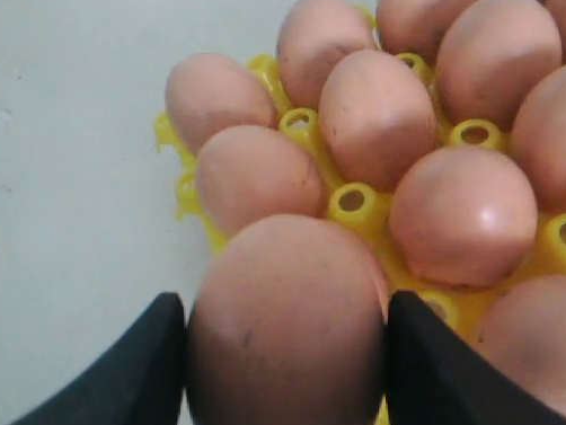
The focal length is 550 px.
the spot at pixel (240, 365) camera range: 0.099 meters
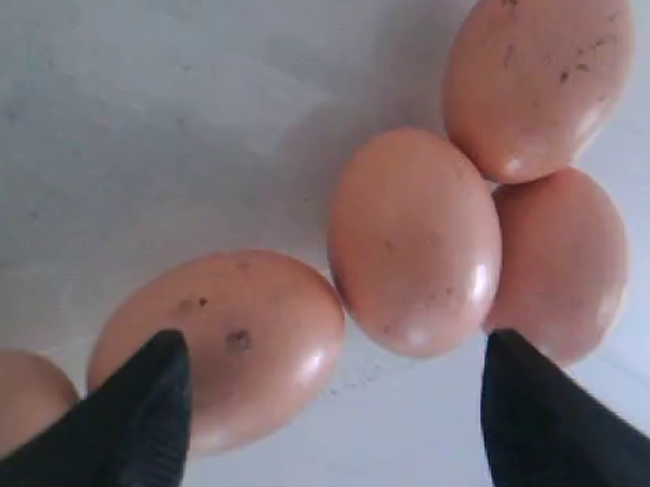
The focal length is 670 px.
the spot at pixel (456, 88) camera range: 0.158 meters
